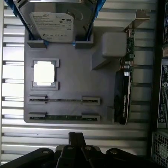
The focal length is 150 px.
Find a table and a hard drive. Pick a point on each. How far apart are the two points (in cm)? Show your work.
Table: pixel (11, 132), depth: about 33.0 cm
Hard drive: pixel (55, 22), depth: about 22.2 cm
Difference across the image: about 21.9 cm
Depth difference = 33.0 - 22.2 = 10.8 cm
Distance = sqrt(difference across the image^2 + depth difference^2) = sqrt(21.9^2 + 10.8^2) = 24.4 cm
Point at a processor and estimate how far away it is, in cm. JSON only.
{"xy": [44, 72], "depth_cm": 30.3}
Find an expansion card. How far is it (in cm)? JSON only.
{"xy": [123, 100], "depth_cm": 24.4}
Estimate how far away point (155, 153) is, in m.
0.31
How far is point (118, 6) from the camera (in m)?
0.31
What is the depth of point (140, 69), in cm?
31.7
